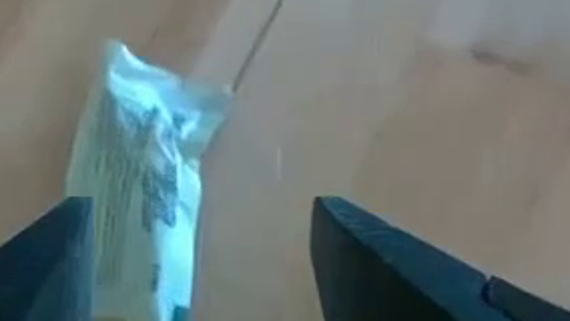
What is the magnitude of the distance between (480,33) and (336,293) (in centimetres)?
8.4

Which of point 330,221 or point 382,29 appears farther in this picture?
point 382,29

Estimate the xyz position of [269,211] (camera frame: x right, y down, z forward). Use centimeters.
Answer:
(-0.4, 1.0, 13.8)

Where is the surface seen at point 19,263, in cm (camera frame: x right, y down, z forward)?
(-3.2, 1.3, 7.5)

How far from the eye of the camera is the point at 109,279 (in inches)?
4.91

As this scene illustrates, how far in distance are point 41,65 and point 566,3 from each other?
0.124m

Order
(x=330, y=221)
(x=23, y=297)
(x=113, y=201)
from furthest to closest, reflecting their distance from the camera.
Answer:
(x=113, y=201), (x=330, y=221), (x=23, y=297)

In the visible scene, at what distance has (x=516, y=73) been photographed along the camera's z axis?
6.12 inches

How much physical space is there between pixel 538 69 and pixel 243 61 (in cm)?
6.5

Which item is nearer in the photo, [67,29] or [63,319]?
[63,319]

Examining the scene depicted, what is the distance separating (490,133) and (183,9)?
74mm

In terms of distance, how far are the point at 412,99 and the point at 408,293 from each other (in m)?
0.076

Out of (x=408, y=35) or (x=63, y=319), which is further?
(x=408, y=35)

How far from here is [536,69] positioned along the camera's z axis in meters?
0.156

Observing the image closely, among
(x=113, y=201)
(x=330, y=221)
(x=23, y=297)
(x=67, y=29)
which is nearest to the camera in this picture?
(x=23, y=297)

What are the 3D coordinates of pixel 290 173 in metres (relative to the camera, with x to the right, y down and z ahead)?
(0.000, 0.003, 0.142)

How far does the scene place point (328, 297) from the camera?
10.4 cm

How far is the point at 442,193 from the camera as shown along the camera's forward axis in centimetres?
14.3

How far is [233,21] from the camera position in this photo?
0.156m

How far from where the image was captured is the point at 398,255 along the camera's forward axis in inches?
3.52

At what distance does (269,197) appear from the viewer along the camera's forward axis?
0.457 ft

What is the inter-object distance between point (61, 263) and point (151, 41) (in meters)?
0.087

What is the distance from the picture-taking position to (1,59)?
0.485 ft
